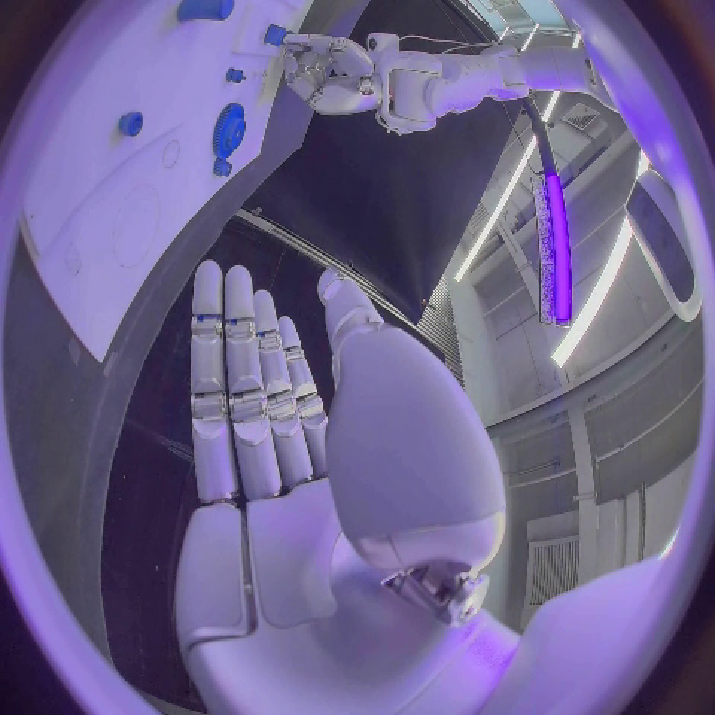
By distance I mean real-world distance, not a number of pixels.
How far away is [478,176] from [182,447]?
1.52 meters

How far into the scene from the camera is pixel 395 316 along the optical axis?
1.21 m

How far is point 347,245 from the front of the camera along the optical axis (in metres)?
0.99

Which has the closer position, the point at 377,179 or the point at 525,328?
the point at 377,179

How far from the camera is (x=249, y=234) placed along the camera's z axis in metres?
0.78

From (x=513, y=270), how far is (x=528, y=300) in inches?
16.46

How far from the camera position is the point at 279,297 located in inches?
31.49

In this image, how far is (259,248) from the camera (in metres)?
0.79

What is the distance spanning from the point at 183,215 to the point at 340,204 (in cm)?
82.1

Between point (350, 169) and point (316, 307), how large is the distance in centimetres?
52.6

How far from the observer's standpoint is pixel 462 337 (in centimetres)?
186.5

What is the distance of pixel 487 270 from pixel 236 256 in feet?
10.42

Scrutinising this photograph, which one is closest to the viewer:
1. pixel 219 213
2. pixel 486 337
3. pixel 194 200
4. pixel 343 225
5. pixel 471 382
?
pixel 194 200

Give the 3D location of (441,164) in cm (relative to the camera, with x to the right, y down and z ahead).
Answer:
(41.2, -68.9, 68.5)

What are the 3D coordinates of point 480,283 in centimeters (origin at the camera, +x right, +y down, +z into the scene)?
(202.0, -90.2, 263.8)

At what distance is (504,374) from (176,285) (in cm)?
308.5

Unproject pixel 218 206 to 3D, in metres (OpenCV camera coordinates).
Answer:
(-0.214, -0.197, 0.251)

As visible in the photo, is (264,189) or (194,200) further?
(264,189)

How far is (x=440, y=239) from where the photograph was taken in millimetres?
939

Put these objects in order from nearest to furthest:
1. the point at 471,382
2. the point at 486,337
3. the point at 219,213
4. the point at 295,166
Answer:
the point at 219,213
the point at 295,166
the point at 471,382
the point at 486,337

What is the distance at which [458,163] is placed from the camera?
0.67 m

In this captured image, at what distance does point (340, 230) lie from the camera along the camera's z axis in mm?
933

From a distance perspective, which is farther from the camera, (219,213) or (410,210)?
(410,210)
